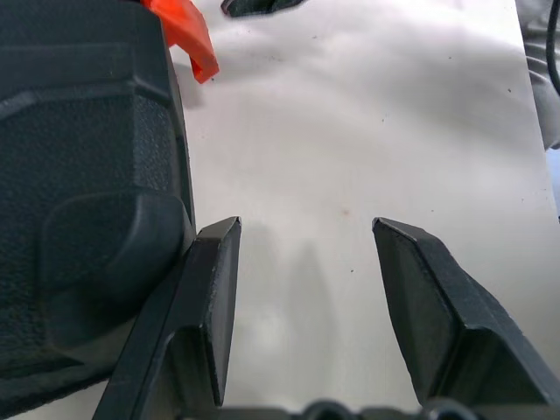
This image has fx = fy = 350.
Of pixel (x=186, y=269) and pixel (x=315, y=129), which has the smaller depth? Pixel (x=186, y=269).
How far from the camera would you say the case wall at (x=79, y=174) is? Spell it out. Six centimetres.
Depth ordering question: pixel (x=249, y=325) in front of pixel (x=386, y=167) relative to the camera? Write 1 for yes and 0 for no. 1
Straight-line distance, pixel (x=249, y=325) to the case wall at (x=79, y=174)? Spell it out. Eight centimetres.
depth from camera for pixel (x=286, y=161)
Spell it out. Sixteen centimetres.
What's the camera depth reading for pixel (x=79, y=355)? Spell it out. Six centimetres.
distance from camera to pixel (x=50, y=178)? Spell it out. Six centimetres.
